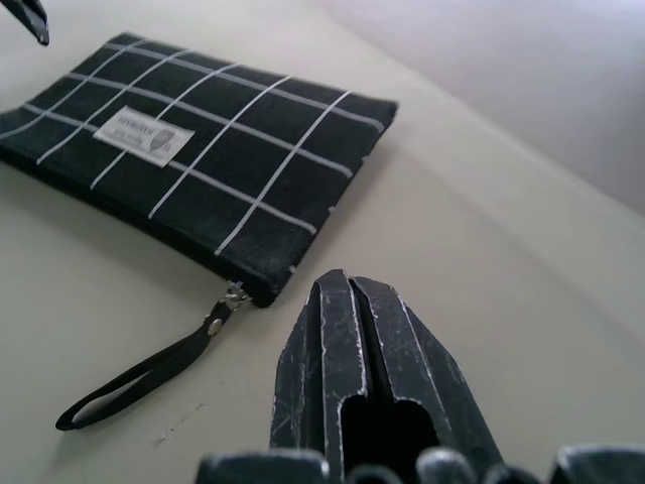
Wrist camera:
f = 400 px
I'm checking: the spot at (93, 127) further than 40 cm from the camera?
no
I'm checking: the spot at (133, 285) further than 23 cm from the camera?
no
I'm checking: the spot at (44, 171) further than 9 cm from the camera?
yes
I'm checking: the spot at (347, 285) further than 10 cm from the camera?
no
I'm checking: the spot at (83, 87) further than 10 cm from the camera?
yes
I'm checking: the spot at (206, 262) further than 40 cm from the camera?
no
